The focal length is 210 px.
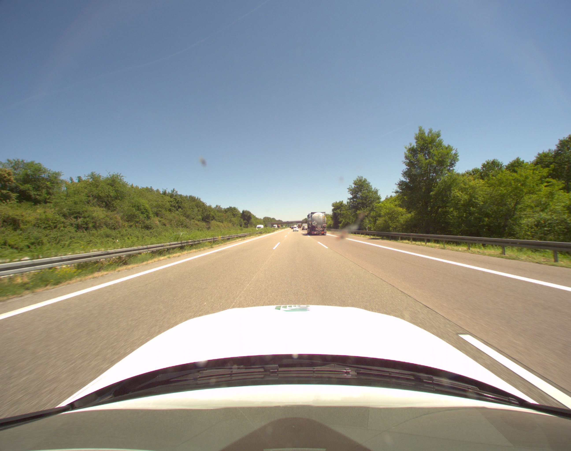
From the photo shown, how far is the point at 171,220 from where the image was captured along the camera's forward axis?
180 ft

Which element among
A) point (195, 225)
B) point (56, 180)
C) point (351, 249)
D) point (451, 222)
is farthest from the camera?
point (195, 225)

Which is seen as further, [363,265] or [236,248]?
[236,248]

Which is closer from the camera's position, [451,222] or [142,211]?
[451,222]

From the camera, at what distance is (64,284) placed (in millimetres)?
6376

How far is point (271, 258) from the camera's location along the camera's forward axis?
10270 mm

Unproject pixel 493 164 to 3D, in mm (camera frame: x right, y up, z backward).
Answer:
(34296, 9939, -35965)

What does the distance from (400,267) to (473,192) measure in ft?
47.8

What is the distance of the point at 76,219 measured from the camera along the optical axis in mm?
31076

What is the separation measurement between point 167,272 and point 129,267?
2.85 m

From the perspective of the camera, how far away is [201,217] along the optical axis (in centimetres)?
7351

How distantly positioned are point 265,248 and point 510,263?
39.8ft

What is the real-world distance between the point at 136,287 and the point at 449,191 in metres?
22.8

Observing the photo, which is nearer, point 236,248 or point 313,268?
point 313,268

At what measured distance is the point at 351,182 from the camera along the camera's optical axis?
42261mm

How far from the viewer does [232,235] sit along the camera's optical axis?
2602cm

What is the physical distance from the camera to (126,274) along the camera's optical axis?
735cm

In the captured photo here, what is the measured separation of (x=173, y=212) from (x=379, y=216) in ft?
178

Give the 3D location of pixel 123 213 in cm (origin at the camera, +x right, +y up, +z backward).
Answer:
(-3083, 205, -3962)

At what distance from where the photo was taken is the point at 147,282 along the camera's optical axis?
617 centimetres

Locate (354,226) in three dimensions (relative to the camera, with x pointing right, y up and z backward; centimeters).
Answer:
(1411, -56, -4645)

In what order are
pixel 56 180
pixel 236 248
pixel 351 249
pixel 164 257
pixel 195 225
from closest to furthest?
pixel 164 257
pixel 351 249
pixel 236 248
pixel 56 180
pixel 195 225

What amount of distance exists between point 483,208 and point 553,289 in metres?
13.5
